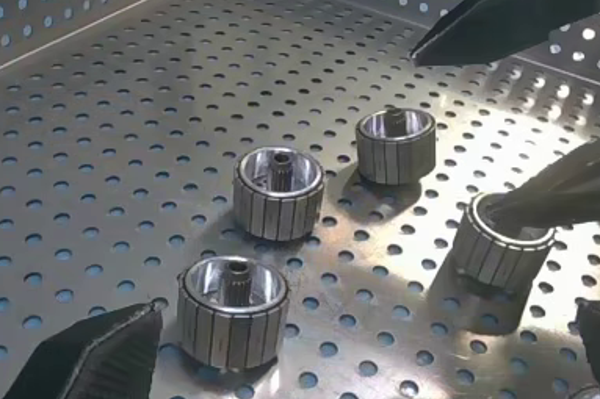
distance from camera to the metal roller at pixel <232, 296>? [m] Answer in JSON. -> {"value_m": 0.190}
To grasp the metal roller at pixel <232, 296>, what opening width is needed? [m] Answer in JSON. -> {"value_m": 0.033}
